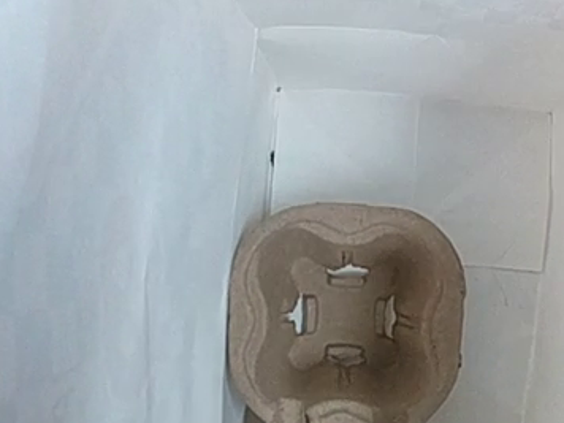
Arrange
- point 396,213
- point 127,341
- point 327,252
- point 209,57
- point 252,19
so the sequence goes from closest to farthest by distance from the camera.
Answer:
point 127,341
point 209,57
point 252,19
point 396,213
point 327,252

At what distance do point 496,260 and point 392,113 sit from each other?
9.7 centimetres

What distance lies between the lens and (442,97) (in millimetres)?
269

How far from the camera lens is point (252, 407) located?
9.10 inches

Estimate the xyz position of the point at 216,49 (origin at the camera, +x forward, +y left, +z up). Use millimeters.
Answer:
(175, 23, 54)

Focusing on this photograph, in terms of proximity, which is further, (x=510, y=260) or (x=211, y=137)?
(x=510, y=260)

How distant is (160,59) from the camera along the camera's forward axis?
0.134 meters

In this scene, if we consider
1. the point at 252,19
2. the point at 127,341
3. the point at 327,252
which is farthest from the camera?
the point at 327,252

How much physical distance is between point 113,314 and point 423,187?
0.198 m

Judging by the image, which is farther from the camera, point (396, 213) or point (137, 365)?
point (396, 213)

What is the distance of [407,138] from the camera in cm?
27.9

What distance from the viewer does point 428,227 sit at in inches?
9.06

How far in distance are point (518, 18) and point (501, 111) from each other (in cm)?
11.2

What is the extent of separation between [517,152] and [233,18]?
6.75 inches

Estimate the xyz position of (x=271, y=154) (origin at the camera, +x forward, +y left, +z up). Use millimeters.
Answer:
(282, 6, 30)

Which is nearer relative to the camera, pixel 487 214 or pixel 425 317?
pixel 425 317

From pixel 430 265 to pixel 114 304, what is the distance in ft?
0.503

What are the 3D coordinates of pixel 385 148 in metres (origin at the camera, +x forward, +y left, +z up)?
(0.281, -0.055, 0.034)

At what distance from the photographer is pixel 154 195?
13.9 centimetres

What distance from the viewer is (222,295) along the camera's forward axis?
0.667 ft

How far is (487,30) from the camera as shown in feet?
0.602

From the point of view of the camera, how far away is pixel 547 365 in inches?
9.41

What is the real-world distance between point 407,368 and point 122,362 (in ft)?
0.523
